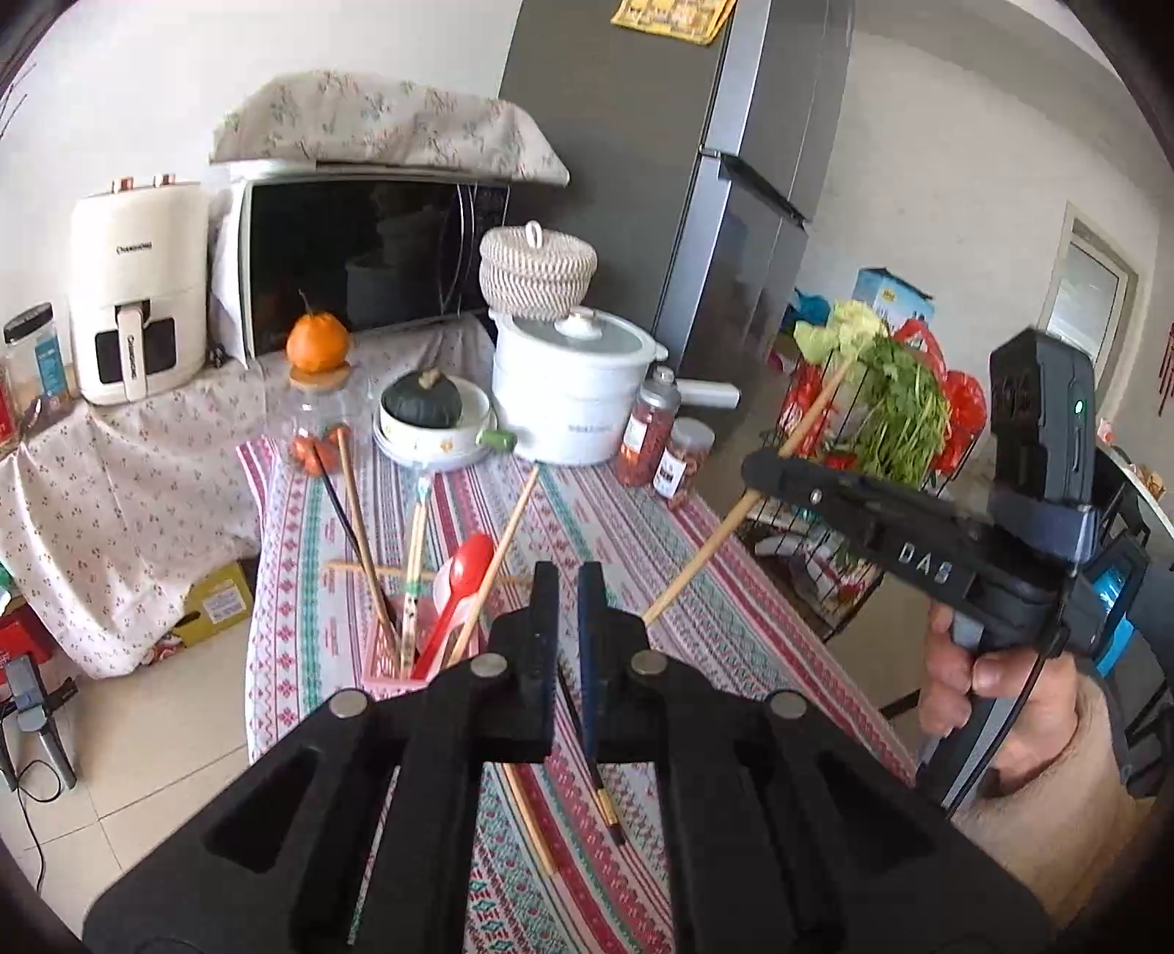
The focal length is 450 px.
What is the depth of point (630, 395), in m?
0.60
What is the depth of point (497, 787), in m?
0.28
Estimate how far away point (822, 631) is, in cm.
61.8
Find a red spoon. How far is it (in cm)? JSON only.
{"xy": [475, 555], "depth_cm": 27.2}
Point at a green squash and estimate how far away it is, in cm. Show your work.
Pixel: (422, 398)
Edge pixels: (383, 409), (460, 394)
Size in the image = √((460 − 383)² + (409 − 394)²) = 78 px
Real size ≈ 10.2 cm
Depth = focal length × real size ÷ size in the image = 450 × 10.2 ÷ 78 = 58.8 cm
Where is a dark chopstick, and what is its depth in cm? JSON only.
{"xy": [605, 803], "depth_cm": 27.6}
